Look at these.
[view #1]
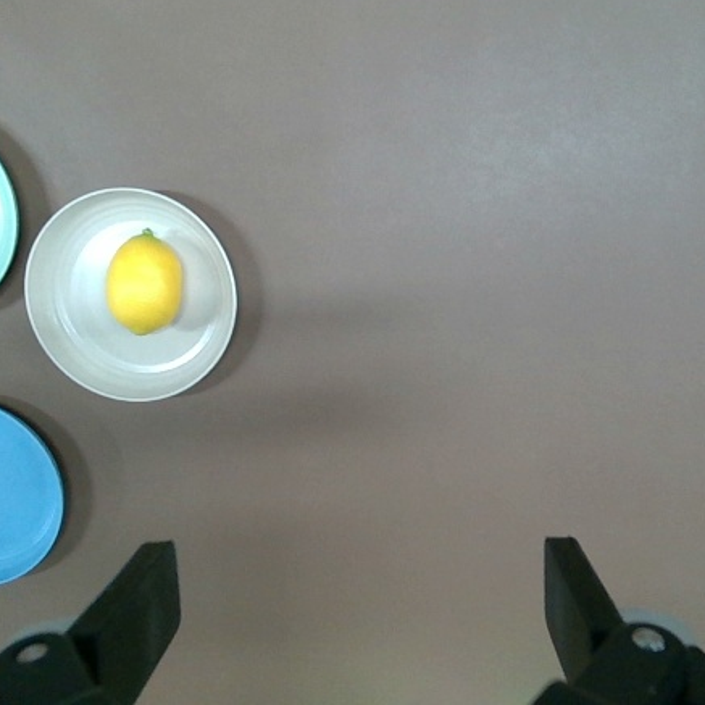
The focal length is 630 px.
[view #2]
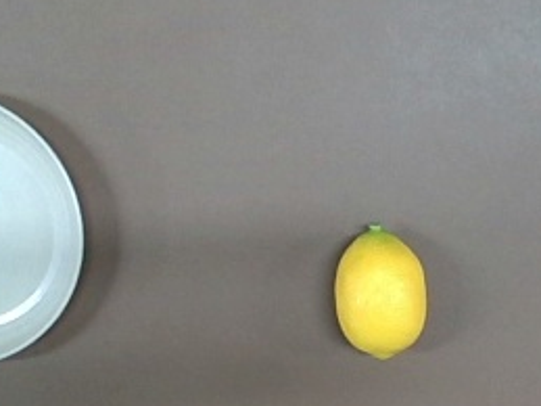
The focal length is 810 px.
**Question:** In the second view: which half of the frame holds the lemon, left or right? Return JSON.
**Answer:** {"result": "right"}

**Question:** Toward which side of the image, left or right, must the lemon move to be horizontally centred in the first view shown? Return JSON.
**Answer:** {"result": "right"}

